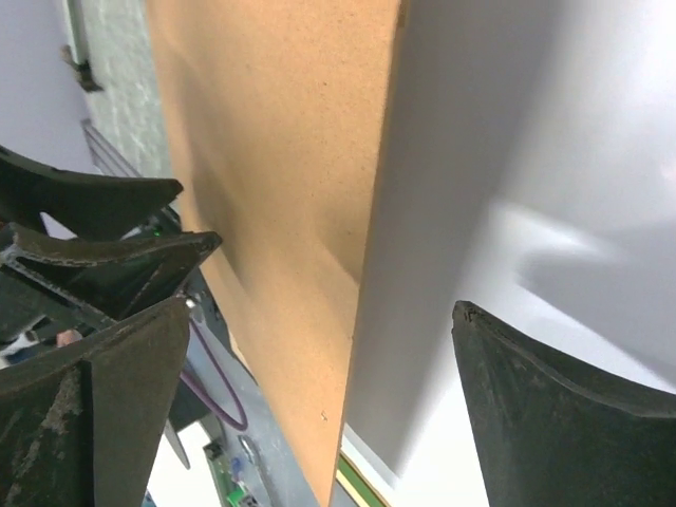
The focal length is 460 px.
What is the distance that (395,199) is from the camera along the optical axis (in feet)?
0.661

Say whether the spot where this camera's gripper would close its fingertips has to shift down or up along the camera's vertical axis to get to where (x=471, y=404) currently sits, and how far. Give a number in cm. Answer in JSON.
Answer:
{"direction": "down", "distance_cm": 2.4}

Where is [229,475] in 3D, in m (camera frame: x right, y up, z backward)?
(-0.198, -0.407, -0.836)

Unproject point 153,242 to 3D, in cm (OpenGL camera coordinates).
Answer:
(-10.9, 0.7, -27.1)

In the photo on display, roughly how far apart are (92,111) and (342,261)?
587mm

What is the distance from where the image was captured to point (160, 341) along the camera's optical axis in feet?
0.408

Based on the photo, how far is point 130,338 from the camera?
107 millimetres

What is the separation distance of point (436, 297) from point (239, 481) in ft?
2.403

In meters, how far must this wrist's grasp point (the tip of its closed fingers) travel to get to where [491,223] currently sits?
0.070

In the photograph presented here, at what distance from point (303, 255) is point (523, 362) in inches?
4.49

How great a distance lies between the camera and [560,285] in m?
0.153

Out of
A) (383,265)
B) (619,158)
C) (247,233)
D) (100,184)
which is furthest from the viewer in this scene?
(100,184)

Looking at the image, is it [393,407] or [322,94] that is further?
[393,407]

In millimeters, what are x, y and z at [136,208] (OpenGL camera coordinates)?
(-145, 32, -329)

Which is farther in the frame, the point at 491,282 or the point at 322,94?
the point at 491,282

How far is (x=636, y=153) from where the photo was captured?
0.120 m

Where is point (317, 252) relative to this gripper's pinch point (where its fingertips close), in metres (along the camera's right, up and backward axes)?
(-0.002, 0.018, -0.027)

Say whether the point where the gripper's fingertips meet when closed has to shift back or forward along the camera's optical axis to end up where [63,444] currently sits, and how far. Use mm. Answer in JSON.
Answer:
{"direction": "back", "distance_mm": 68}

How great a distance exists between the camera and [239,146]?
0.229 meters

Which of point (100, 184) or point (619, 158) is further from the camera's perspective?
point (100, 184)

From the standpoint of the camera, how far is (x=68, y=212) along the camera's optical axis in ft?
0.994

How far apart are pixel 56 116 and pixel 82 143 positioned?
5.2cm

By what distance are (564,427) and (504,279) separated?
9.9 centimetres

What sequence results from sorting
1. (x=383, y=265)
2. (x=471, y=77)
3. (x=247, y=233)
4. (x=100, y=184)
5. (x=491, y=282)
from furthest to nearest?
(x=100, y=184)
(x=247, y=233)
(x=383, y=265)
(x=491, y=282)
(x=471, y=77)

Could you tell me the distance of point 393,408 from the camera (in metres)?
0.273

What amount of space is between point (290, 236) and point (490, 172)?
86 millimetres

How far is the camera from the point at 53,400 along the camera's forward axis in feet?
0.256
